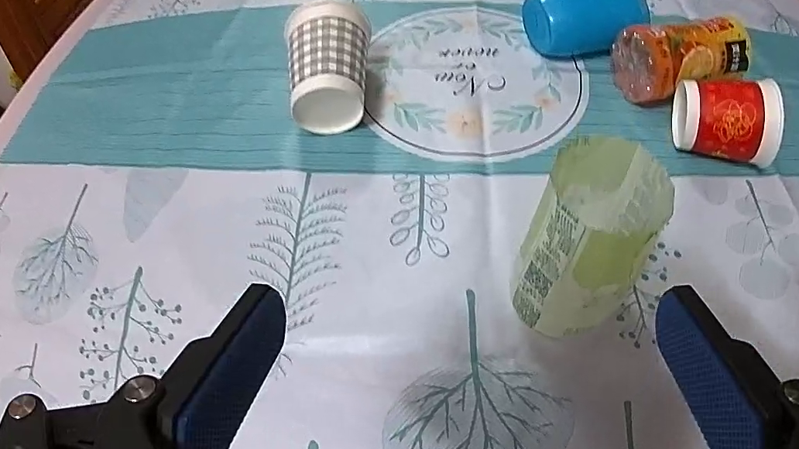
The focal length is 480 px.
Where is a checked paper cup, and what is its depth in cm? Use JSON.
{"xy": [325, 77], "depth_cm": 31.1}
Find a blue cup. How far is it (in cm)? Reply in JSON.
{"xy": [584, 18], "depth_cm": 38.4}
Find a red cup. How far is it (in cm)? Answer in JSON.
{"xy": [728, 123], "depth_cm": 30.6}
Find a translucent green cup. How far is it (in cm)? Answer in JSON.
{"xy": [588, 239], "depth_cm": 18.3}
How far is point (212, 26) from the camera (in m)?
0.44
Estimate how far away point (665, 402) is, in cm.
22.5
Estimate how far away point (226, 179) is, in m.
0.32
